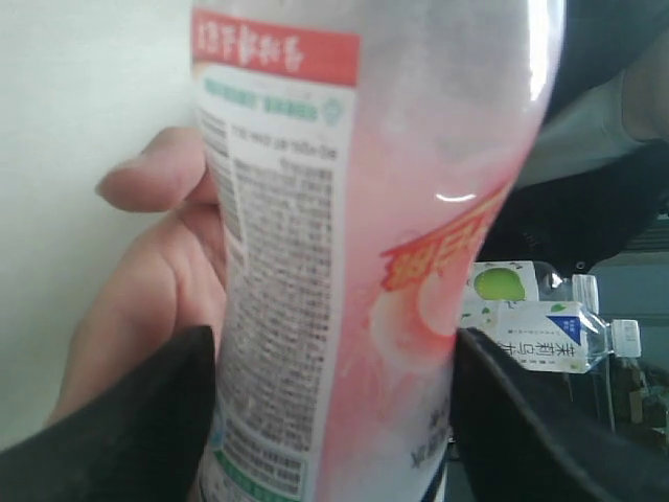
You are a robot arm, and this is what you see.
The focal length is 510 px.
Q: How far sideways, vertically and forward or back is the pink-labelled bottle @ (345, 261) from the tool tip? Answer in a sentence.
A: The fingertips need to go 0.1 centimeters to the right, 3.5 centimeters up and 2.0 centimeters back.
